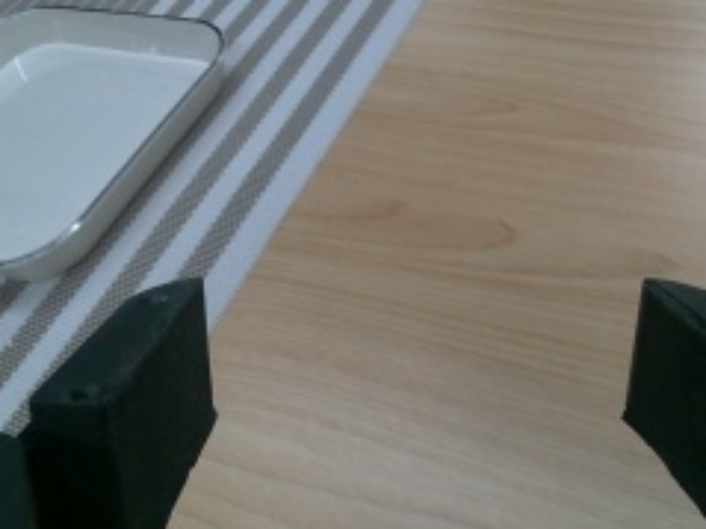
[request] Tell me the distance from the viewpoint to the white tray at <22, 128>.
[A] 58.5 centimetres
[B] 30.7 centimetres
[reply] B
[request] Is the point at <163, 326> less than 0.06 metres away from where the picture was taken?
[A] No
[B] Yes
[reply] A
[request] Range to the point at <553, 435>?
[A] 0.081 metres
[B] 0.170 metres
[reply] B
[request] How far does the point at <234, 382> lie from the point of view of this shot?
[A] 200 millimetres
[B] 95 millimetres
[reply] A
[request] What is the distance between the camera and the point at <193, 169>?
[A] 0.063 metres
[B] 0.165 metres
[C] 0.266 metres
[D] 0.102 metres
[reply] C
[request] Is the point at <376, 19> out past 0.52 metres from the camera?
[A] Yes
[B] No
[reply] B
